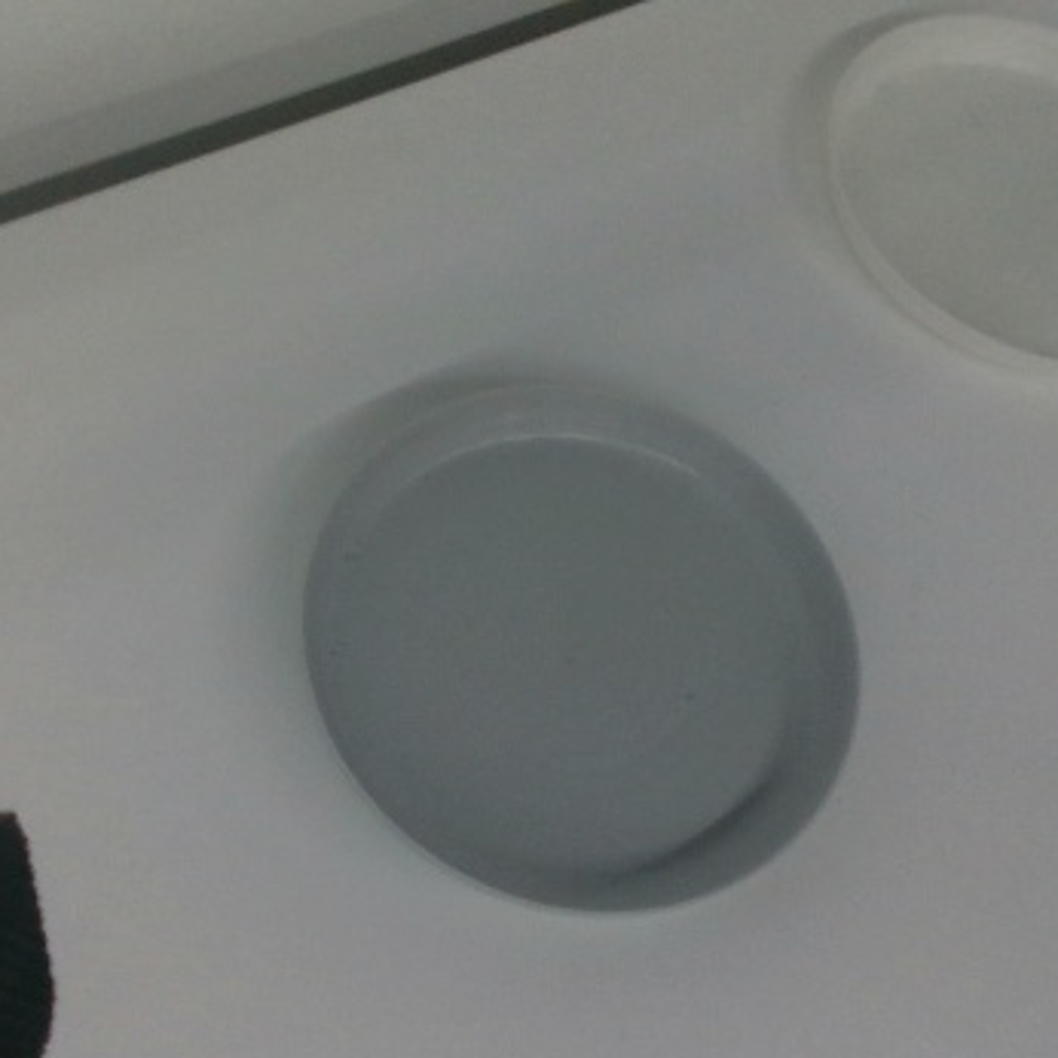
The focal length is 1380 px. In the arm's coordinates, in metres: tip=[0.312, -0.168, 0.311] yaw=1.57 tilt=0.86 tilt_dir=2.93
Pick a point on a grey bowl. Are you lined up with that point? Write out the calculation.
Grey bowl: at (579, 665)
Going straight down, the gripper lands: below the image
Gap right in the image: about 0.080 m
Gap up in the image: about 0.139 m
Image right, in the arm's axes = (cos(yaw), sin(yaw)) = (cos(1.57), sin(1.57)) = (0.001, 1.000)
Image up, in the arm's axes = (-sin(yaw), cos(yaw)) = (-1.000, 0.001)
Move = gap right * image right + gap up * image up = 0.080 * (0.001, 1.000) + 0.139 * (-1.000, 0.001) = (-0.139, 0.080) m
New position = tip + move = (0.312, -0.168) + (-0.139, 0.080) = (0.173, -0.088) m
Length of the move = sqrt((-0.139)^2 + 0.080^2) = 0.160 m
Lined up (within 0.02 m)? 0.160 >= 0.02, so no
